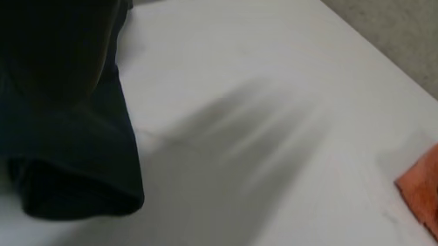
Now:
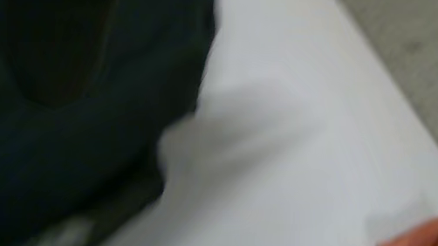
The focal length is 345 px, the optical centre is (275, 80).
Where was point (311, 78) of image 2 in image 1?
[276, 35]
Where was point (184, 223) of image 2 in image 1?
[183, 202]
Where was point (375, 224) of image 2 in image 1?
[385, 161]
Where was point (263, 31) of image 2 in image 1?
out of view
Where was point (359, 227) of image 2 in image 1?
[372, 167]
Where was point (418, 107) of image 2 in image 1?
[386, 49]
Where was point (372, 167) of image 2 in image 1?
[364, 109]
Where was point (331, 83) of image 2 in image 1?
[298, 38]
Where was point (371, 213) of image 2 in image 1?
[378, 151]
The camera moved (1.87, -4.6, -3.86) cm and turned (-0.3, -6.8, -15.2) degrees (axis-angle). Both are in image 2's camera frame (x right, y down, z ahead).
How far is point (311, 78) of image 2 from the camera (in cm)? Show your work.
Same point in image 1: (276, 35)
Lens distortion: small
Without the rotation = (276, 35) rotated by (0.3, 6.8, 15.2) degrees = (329, 40)
Parallax in y = 40 - 78 = -38 px
Pixels from centre = 40 - 80 = -40 px
Depth = (focal length · move down - pixels from centre · move ahead) / parallax = (345 · (-4.6) - (-40) · (-3.86)) / (-38) = (-1587 - 154.4) / (-38) = -1741.4 / (-38) = 45.8 cm
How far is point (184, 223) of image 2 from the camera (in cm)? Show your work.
Same point in image 1: (183, 202)
Lens distortion: small
Without the rotation = (183, 202) rotated by (0.3, 6.8, 15.2) degrees = (198, 174)
Parallax in y = 174 - 223 = -49 px
Pixels from centre = 174 - 80 = 94 px
Depth = (focal length · move down - pixels from centre · move ahead) / parallax = (345 · (-4.6) - 94 · (-3.86)) / (-49) = (-1587 - (-362.84)) / (-49) = -1224.16 / (-49) = 25.0 cm
